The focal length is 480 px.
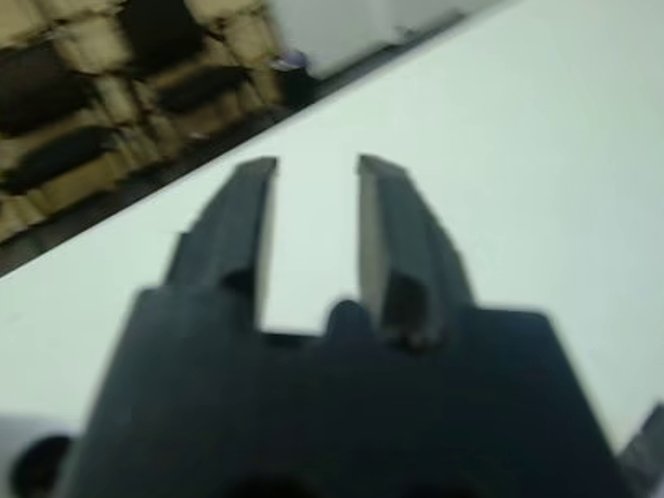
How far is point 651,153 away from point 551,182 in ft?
0.253

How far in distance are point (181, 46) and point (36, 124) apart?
2.659ft

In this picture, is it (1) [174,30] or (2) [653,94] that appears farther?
(1) [174,30]

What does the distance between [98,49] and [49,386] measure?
8.536 feet

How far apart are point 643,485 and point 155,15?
2573mm

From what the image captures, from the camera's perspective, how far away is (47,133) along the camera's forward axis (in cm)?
241.8

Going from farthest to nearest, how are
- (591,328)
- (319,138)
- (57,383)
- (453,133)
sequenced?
(319,138) > (453,133) > (57,383) > (591,328)

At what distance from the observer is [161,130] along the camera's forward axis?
2548mm

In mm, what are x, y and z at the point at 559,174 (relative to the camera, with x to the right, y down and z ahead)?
(182, -60, 387)

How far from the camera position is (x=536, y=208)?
0.365m

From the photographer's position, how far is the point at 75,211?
2.559 meters

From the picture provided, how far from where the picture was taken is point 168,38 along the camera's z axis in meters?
2.287

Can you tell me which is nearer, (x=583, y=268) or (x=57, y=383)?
(x=583, y=268)

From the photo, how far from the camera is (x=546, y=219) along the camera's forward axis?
0.351 m

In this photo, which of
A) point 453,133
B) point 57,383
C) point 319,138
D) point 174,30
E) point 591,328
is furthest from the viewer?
point 174,30

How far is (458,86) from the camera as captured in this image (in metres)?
0.597

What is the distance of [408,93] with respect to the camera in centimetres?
63.7

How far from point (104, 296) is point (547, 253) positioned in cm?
39.9

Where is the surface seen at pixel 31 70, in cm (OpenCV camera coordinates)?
(-143.8, -85.3, 217.8)

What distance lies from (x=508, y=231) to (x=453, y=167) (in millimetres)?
115

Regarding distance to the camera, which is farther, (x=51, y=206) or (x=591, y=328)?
(x=51, y=206)

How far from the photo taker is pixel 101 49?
246.5 cm

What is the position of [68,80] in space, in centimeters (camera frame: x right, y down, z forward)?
(-130.7, -83.8, 227.5)
